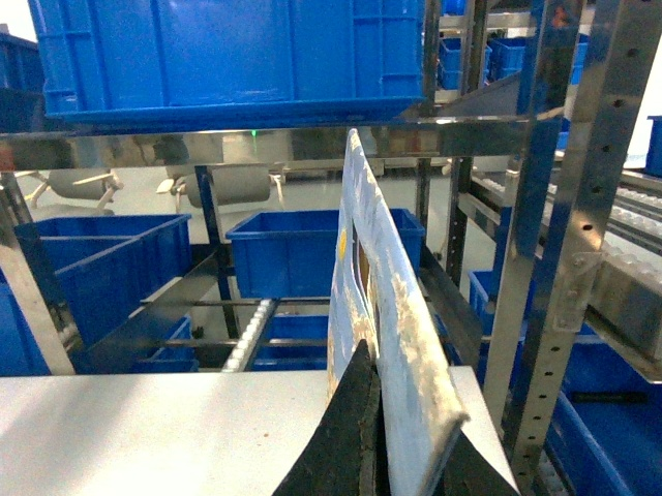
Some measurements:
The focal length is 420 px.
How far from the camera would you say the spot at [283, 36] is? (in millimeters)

413

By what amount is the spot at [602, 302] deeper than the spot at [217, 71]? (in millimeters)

109

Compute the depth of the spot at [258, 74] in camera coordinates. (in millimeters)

423

